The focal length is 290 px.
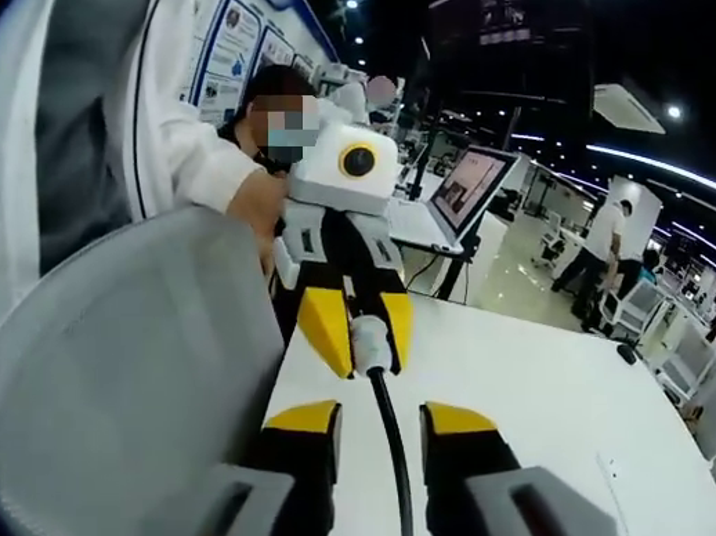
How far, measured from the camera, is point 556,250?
11.852 ft

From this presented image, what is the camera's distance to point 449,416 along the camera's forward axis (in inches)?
3.61

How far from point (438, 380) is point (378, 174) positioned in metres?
0.373

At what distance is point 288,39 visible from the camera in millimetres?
2397

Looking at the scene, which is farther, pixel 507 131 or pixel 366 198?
pixel 507 131

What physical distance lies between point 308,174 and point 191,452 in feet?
0.949

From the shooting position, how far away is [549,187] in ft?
14.917

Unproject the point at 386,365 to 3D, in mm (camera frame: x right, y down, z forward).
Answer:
(14, 50, 142)

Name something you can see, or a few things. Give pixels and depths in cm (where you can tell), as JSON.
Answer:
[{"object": "cable", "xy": [398, 462]}, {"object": "gland", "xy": [369, 348], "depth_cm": 14.7}]

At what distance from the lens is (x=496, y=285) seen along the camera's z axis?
9.448 ft

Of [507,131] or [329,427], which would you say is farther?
[507,131]

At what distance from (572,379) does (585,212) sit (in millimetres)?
5269

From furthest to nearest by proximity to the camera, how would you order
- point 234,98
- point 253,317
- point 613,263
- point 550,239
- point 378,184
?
point 550,239 → point 613,263 → point 234,98 → point 253,317 → point 378,184

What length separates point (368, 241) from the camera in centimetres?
21.6

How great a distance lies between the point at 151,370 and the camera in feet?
0.662

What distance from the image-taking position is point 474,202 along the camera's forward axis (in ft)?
1.943

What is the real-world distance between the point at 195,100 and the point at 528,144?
5541 mm

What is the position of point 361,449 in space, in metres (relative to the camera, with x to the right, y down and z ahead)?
(0.000, 0.224, 0.310)
